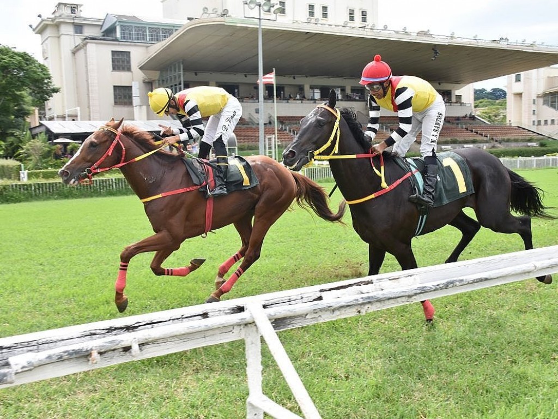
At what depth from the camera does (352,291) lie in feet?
9.81

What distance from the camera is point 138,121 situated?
1318 inches

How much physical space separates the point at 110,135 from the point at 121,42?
37.6 metres

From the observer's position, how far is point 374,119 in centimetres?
505

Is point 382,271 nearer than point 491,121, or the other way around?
point 382,271

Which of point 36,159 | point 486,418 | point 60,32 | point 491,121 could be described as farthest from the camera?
point 491,121

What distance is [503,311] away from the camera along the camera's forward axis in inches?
181

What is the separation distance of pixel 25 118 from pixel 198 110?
38.3 metres

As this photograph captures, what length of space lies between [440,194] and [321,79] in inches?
1709

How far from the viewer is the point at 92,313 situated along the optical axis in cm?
484

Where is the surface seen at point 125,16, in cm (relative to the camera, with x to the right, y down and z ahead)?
(-1351, -1690, 4275)

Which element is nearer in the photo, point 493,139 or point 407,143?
point 407,143

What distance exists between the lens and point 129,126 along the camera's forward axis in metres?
5.05

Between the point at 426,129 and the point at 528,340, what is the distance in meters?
2.29

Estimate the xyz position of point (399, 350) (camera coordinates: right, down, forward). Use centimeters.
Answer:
(94, 110, 380)

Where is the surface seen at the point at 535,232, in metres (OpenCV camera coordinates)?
(4.58, 0.41, 8.71)

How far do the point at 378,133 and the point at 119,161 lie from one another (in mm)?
35498

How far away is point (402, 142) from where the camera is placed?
201 inches

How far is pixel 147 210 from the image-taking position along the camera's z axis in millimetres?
4938

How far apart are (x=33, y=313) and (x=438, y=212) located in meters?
4.25

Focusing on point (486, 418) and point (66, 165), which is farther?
point (66, 165)

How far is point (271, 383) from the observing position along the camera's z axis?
329 centimetres

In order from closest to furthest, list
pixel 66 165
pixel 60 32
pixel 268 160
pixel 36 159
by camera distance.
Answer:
pixel 66 165 < pixel 268 160 < pixel 36 159 < pixel 60 32
